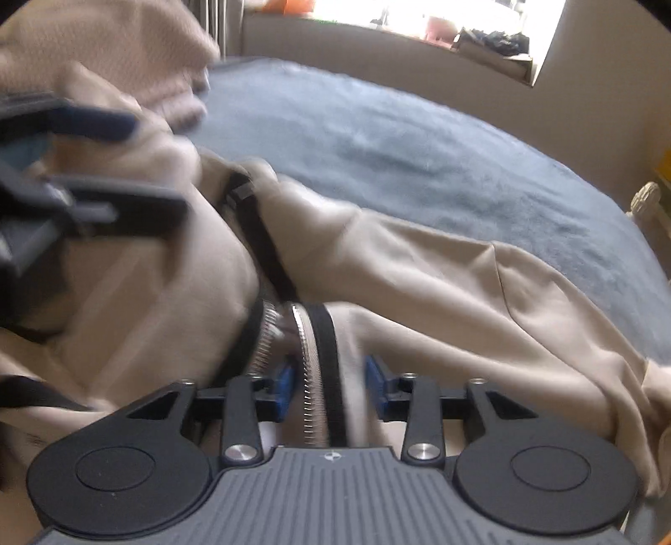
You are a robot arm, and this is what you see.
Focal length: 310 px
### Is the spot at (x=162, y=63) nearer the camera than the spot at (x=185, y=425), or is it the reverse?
The spot at (x=185, y=425)

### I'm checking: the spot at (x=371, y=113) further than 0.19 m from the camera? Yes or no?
Yes

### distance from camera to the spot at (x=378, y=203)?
0.286 m

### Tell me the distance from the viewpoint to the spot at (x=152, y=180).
0.151 m

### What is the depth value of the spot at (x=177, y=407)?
0.073 m

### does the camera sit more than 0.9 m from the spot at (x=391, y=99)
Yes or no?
No

